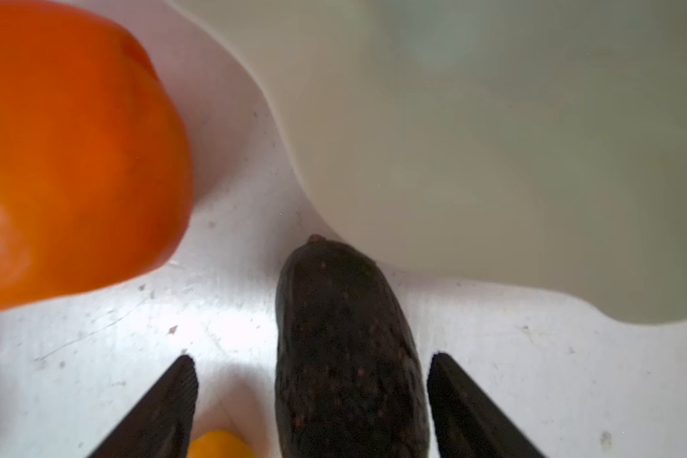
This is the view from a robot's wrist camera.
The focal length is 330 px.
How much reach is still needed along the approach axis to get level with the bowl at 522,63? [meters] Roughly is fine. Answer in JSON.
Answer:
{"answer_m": 0.07}
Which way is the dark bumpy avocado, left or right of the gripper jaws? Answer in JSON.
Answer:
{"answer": "right"}
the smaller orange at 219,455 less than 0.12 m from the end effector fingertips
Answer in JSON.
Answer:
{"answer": true}
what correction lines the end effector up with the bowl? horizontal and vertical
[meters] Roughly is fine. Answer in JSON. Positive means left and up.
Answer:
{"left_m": -0.08, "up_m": 0.07}
